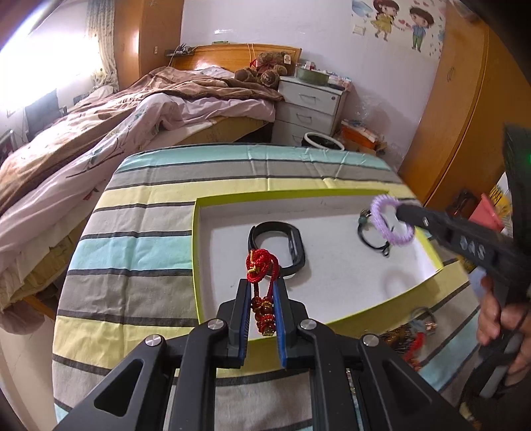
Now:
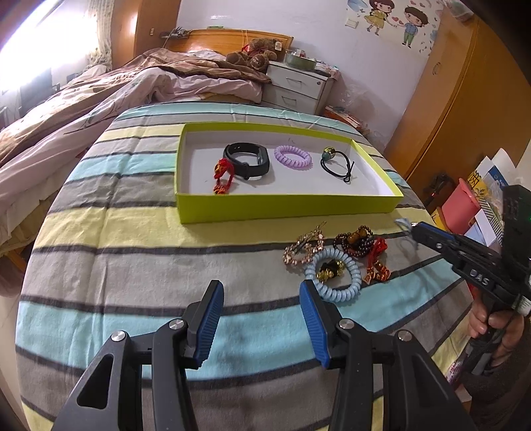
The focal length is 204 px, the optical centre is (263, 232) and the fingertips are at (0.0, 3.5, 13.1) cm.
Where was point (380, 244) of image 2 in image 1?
[417, 341]
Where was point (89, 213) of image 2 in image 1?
[105, 330]
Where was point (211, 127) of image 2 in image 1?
[230, 199]
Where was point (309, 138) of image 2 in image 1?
[343, 197]
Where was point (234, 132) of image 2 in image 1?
[258, 202]
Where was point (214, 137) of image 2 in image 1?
[234, 209]
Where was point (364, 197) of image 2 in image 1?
[409, 291]
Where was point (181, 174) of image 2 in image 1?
[200, 277]
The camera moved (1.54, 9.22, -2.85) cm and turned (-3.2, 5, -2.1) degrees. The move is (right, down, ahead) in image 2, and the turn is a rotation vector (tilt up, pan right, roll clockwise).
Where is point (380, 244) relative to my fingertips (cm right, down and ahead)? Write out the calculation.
In image 1: (417, 341)
Lens distortion: too large to triangulate
Depth by eye ~ 18.4 cm
Right of the camera ~ 12.0 cm
Down from the camera ~ 1.3 cm
Offset = (right, down, depth) - fingertips = (12.0, 1.3, 18.4) - (0.0, 3.5, 13.1) = (12.0, -2.2, 5.3) cm
Would the fingertips close on that exact spot? no
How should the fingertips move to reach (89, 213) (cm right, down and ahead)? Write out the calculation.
In image 1: (105, 330)
Lens distortion: too large to triangulate
Depth by eye ~ 14.5 cm
Right of the camera ~ -17.0 cm
Down from the camera ~ -1.8 cm
Offset = (right, down, depth) - fingertips = (-17.0, -1.8, 14.5) - (0.0, 3.5, 13.1) = (-17.0, -5.3, 1.4) cm
Would the fingertips close on that exact spot? no
